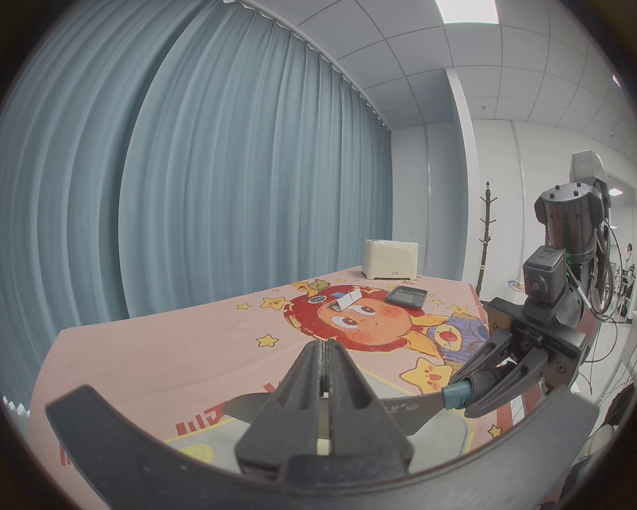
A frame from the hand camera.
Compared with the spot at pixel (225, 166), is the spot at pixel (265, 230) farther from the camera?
yes
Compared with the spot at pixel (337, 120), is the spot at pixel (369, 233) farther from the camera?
yes
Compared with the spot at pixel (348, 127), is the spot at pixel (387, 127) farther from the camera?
yes
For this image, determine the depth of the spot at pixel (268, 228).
about 1.05m
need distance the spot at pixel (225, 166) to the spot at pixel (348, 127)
about 1.48m
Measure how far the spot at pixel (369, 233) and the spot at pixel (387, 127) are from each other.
about 2.05m
